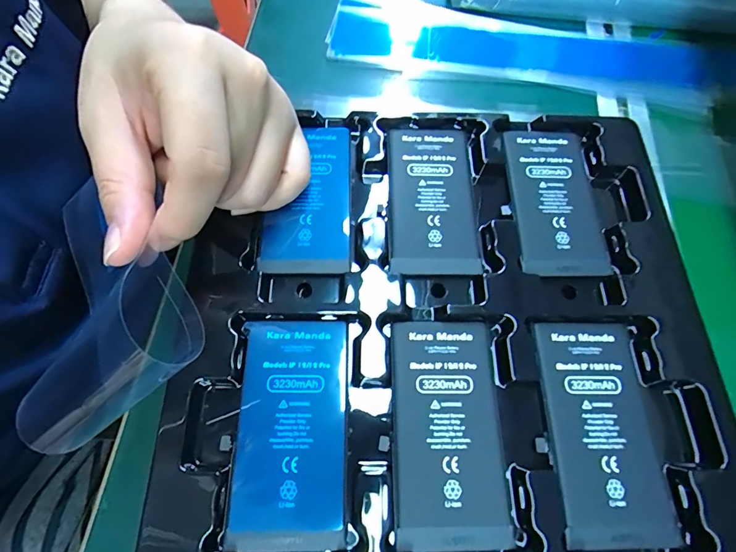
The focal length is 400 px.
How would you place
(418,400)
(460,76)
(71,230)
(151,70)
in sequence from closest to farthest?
1. (151,70)
2. (418,400)
3. (71,230)
4. (460,76)

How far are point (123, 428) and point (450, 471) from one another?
0.600ft

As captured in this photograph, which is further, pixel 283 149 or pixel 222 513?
pixel 283 149

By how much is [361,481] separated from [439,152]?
16.1 cm

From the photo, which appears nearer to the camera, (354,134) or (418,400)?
(418,400)

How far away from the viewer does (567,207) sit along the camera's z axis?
199 mm

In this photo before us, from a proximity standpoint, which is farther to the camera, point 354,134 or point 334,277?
point 354,134

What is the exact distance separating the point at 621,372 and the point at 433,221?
0.345 ft

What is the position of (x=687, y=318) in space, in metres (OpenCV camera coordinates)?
(0.140, 0.019, 0.174)

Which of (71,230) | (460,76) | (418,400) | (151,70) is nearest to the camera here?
(151,70)

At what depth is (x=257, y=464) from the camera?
15.3 cm

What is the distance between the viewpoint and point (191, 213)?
5.47 inches

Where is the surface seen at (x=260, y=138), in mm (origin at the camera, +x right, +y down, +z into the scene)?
(-44, -57, 163)

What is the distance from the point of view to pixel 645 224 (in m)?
0.19

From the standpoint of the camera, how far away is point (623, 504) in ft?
0.49

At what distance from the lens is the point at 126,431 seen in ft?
0.72

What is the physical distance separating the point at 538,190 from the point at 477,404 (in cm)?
11.3

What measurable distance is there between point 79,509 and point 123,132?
0.956 ft

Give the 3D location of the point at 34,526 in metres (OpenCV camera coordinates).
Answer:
(-0.238, 0.179, 0.282)

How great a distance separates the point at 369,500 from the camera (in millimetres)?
150

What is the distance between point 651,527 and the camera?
14.7cm

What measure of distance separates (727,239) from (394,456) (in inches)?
13.10

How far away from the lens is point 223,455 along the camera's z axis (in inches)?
6.11
